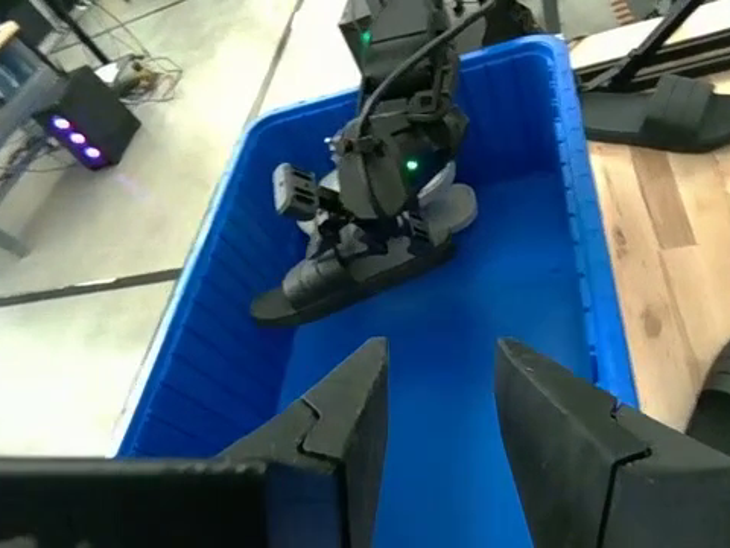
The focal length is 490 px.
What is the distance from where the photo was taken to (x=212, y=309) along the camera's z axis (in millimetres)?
575

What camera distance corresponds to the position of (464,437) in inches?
20.99

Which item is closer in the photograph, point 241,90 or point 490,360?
point 490,360

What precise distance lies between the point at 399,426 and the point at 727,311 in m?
0.380

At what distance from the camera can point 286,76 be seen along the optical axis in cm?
311.3

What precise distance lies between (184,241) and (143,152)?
1114 mm

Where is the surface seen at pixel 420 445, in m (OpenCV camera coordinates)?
(0.064, 0.193, 0.550)

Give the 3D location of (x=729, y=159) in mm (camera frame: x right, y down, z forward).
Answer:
(464, -147, 587)

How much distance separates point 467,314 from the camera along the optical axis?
617mm

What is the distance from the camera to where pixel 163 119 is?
11.340 ft

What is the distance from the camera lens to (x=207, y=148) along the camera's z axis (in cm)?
296.9

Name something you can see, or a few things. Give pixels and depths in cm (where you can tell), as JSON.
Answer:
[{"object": "bin floor", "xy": [434, 311], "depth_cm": 64.1}, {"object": "black slide", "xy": [350, 274]}]

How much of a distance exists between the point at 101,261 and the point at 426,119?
2.703 meters

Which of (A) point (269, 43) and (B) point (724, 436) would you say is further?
(A) point (269, 43)

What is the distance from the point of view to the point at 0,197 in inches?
122.79

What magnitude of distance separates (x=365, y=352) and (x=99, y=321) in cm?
262.6

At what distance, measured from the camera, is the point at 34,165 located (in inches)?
144.60

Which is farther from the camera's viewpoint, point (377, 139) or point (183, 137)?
point (183, 137)
